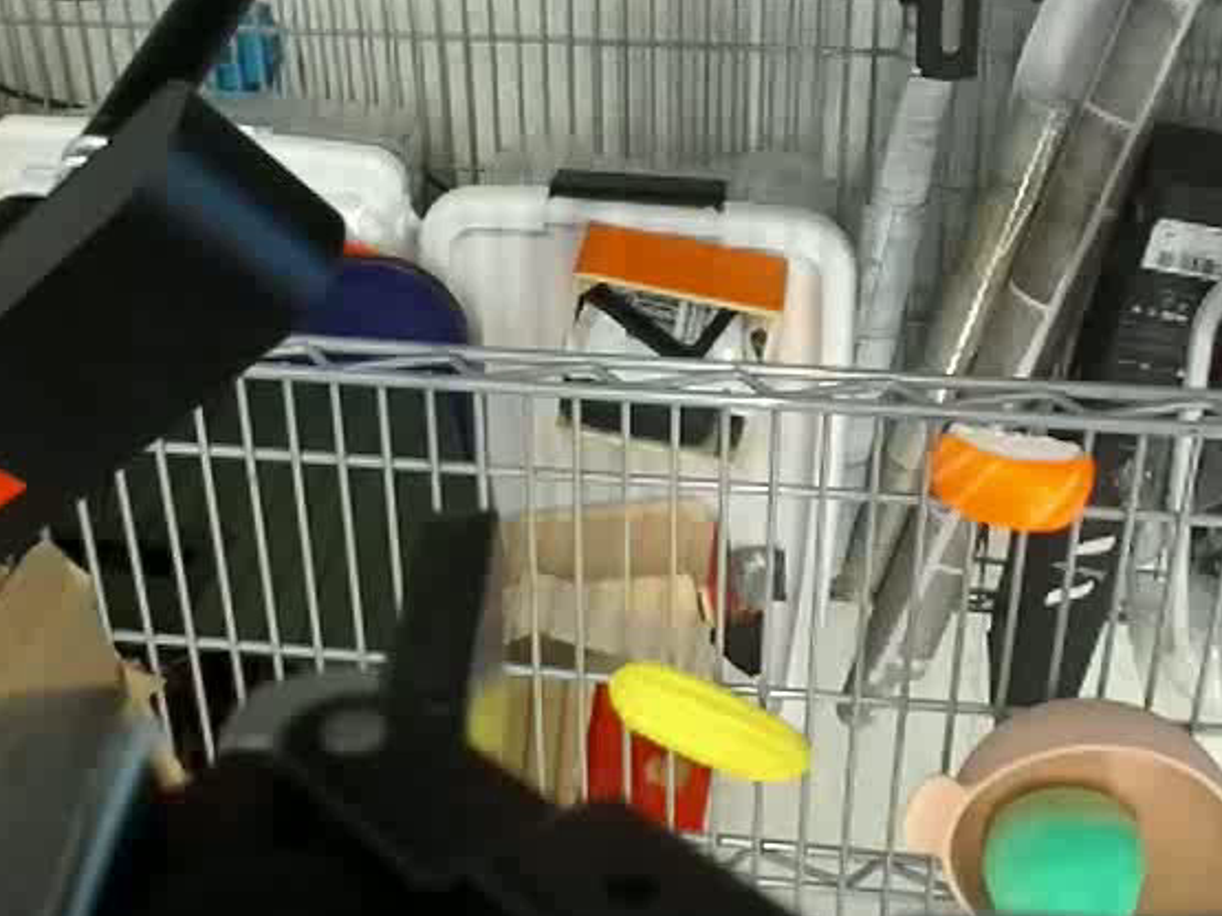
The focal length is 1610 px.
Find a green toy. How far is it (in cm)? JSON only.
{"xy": [1060, 857], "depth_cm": 67.0}
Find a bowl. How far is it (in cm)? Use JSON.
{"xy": [1207, 824], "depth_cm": 66.4}
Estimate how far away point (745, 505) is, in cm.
115.6
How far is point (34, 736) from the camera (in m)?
0.110
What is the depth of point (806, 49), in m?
1.202
